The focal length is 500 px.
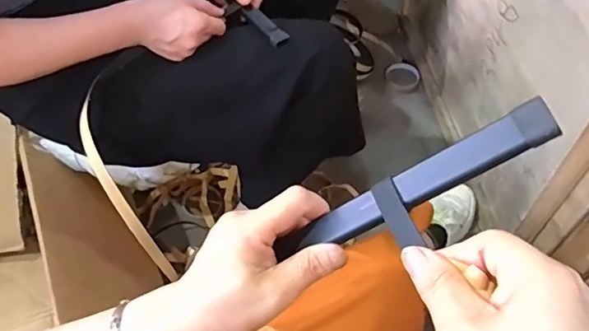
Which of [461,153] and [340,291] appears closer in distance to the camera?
[461,153]

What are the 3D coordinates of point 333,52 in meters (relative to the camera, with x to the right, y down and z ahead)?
(0.049, -0.143, 0.627)

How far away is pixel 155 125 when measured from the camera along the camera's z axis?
26.59 inches

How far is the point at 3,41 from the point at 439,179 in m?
0.475

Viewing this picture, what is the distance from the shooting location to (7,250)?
2.561ft

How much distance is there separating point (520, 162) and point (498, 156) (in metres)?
0.618

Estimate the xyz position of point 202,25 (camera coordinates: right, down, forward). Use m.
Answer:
(-0.109, -0.166, 0.590)

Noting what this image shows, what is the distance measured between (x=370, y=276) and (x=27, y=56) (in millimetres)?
437

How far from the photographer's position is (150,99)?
652 millimetres

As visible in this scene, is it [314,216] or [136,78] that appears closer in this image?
[314,216]

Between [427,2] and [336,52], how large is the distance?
0.607m

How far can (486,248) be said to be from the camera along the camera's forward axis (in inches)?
9.51

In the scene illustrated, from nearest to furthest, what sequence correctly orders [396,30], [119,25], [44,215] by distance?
[119,25], [44,215], [396,30]

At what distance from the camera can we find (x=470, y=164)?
265 millimetres

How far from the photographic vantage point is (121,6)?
0.586 metres

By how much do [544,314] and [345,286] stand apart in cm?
33.2

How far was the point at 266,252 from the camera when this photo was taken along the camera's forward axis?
30.0 cm

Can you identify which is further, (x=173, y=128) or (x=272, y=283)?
(x=173, y=128)

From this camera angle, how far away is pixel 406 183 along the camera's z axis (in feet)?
0.931

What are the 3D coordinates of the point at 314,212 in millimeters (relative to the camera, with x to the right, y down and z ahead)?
(13, 30, 310)

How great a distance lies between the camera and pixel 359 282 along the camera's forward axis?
1.692 feet

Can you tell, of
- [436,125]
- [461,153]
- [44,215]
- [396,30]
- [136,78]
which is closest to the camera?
[461,153]

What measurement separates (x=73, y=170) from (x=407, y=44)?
85.3 centimetres
